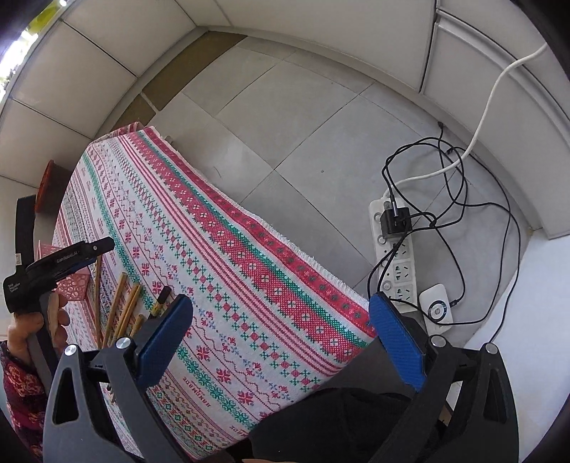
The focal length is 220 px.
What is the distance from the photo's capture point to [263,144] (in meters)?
0.50

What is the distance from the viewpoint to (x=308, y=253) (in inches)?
16.82

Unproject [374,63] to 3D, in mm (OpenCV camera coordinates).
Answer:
(209, -386, 348)

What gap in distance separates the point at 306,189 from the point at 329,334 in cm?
34.2

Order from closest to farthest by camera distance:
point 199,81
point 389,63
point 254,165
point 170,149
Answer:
point 170,149 < point 389,63 < point 254,165 < point 199,81

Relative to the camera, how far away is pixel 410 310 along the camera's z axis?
12.73 inches

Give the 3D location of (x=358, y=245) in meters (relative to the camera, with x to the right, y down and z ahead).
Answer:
(0.146, 0.019, 0.399)

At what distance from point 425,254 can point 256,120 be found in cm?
50.3

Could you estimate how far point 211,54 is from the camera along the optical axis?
0.66 metres

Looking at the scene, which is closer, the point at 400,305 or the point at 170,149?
the point at 170,149

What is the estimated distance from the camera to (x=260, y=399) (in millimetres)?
152

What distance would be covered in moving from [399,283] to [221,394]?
0.32 m

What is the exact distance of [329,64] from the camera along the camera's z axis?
48.1cm

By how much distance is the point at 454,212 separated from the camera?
1.119 feet

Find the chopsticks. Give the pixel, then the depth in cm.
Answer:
(125, 310), 21.1 cm

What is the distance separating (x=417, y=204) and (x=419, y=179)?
0.05 meters

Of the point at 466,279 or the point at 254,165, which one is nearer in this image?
the point at 466,279

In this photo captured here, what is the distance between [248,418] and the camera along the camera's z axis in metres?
0.15

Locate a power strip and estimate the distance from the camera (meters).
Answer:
(398, 258), 0.343 meters
